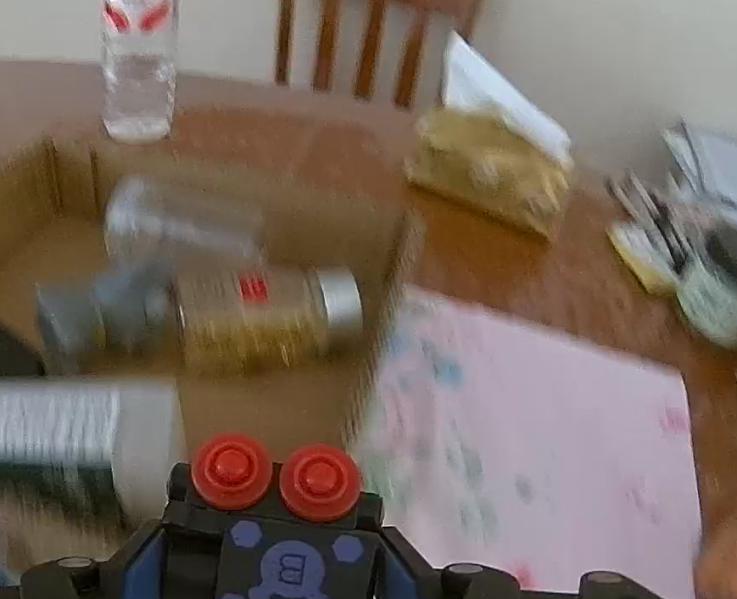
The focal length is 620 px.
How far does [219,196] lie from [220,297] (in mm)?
92

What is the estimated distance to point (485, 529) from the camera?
29.3 cm

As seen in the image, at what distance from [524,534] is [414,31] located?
1.06 meters

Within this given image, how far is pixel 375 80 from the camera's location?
1.22 meters

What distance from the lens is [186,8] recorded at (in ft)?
3.98

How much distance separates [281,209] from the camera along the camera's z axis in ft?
1.22

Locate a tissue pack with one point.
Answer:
(490, 167)

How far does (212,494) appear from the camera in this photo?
4.85 inches

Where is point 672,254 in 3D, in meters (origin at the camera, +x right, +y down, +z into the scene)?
(0.268, -0.047, 0.512)

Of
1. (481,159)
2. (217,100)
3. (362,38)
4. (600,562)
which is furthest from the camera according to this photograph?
(362,38)

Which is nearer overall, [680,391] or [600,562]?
[600,562]

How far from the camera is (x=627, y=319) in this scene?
452 millimetres

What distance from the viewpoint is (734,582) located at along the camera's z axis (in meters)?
0.27

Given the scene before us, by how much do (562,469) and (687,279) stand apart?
8.80 inches

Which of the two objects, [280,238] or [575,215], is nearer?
[280,238]

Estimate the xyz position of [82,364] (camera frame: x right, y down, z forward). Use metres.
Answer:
(-0.143, 0.030, 0.293)

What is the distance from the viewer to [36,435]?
0.20 metres

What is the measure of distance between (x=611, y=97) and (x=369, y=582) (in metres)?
1.30
